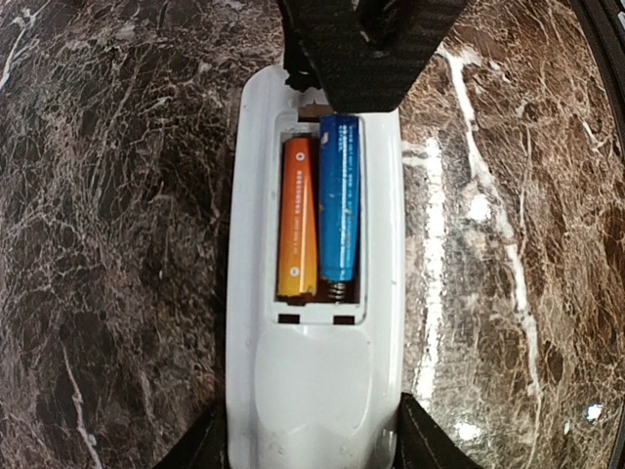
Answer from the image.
Q1. What's the z-distance of pixel column 583, row 261 from the camera (centimeters)? Answer in a sentence.
A1. That's 10.3 cm.

Q2. What's the z-distance of pixel column 563, row 323 from the camera (centimeters)? Answer in a sentence.
A2. That's 9.9 cm.

Q3. What's the z-distance of pixel column 448, row 299 from the camera (centimeters)? Answer in a sentence.
A3. That's 10.1 cm.

Q4. What's the z-distance of pixel column 220, row 304 from the camera (centimeters)? Answer in a sentence.
A4. That's 10.1 cm.

Q5. What's the z-distance of pixel column 372, row 321 from the camera (centimeters)? Answer in a sentence.
A5. That's 8.1 cm.

Q6. What's the z-distance of pixel column 24, row 212 from the camera (centimeters)? Answer in a sentence.
A6. That's 10.6 cm.

Q7. What's the distance to pixel column 560, row 429 from the camera position (centimeters)? Answer in a sentence.
A7. I'd say 9.2 cm.

